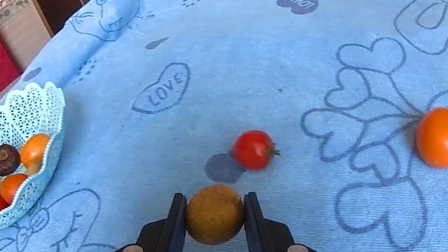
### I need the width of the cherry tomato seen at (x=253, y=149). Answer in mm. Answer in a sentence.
To fit around the cherry tomato seen at (x=253, y=149), the fingers should spread 27 mm.

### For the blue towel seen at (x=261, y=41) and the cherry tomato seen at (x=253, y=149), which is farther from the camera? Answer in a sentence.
Between the blue towel seen at (x=261, y=41) and the cherry tomato seen at (x=253, y=149), the more distant from the lens is the blue towel.

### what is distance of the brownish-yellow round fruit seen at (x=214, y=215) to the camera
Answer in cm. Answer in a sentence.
In this image, the depth of the brownish-yellow round fruit seen at (x=214, y=215) is roughly 10.6 cm.

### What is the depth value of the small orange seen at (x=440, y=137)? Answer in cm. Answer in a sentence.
The depth of the small orange seen at (x=440, y=137) is 12.2 cm.

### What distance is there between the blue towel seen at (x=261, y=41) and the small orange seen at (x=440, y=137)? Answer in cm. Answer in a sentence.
Going straight from the blue towel seen at (x=261, y=41) to the small orange seen at (x=440, y=137) covers 21.7 cm.

